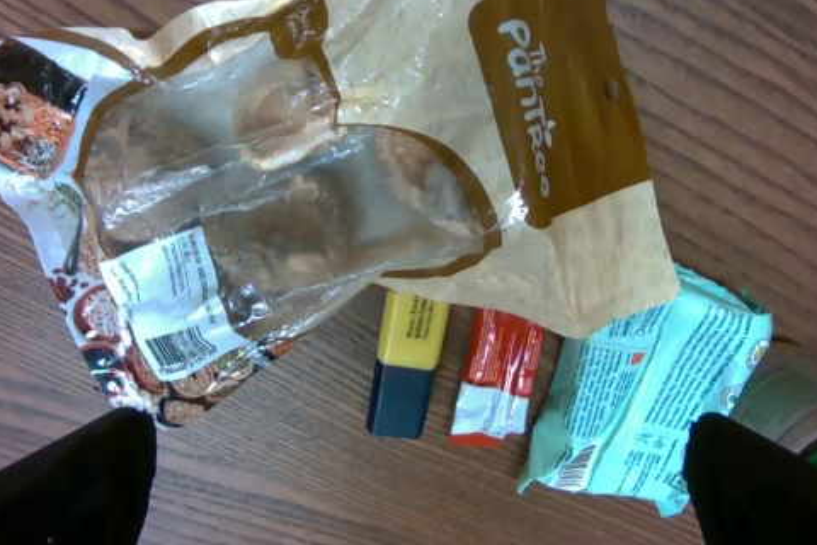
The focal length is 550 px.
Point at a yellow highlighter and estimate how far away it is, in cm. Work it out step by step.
Position in the image: (416, 315)
Edges: (377, 362), (434, 371)
Size in pixels = √((434 - 377)² + (371 - 362)²) = 58 px
Actual size ≈ 2.3 cm
Distance = focal length × actual size / size in pixels = 550 × 2.3 / 58 = 21.8 cm
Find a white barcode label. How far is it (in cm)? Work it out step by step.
Position in the image: (162, 278)
Edges: (149, 243), (199, 368)
Size in pixels = √((199 - 149)² + (368 - 243)²) = 135 px
Actual size ≈ 4.6 cm
Distance = focal length × actual size / size in pixels = 550 × 4.6 / 135 = 18.7 cm
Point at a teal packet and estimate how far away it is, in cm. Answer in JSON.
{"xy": [657, 372], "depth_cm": 21.3}
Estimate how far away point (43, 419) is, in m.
0.236
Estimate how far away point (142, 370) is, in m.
0.191
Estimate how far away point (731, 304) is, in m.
0.200
